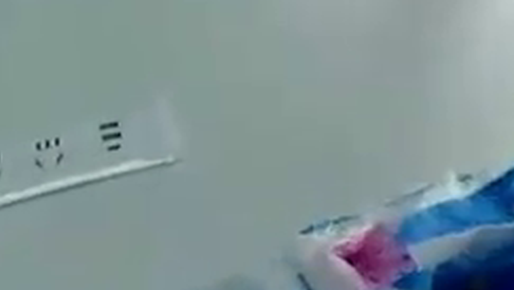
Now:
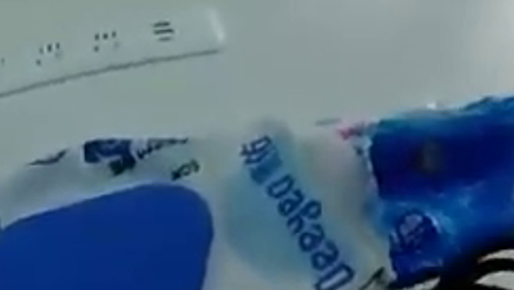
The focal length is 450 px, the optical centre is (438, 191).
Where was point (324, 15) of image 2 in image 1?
[290, 102]
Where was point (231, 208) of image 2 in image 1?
out of view
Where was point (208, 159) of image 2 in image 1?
out of view
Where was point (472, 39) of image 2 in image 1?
[454, 117]
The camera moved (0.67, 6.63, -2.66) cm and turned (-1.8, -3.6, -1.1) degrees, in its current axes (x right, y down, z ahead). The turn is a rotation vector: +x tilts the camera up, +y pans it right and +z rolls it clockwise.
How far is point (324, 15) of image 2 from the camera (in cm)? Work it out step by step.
In image 1: (290, 102)
Lens distortion: too large to triangulate
Depth by eye: about 33.5 cm
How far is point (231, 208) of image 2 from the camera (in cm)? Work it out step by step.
In image 1: out of view, so can't triangulate
Depth by eye: about 18.5 cm
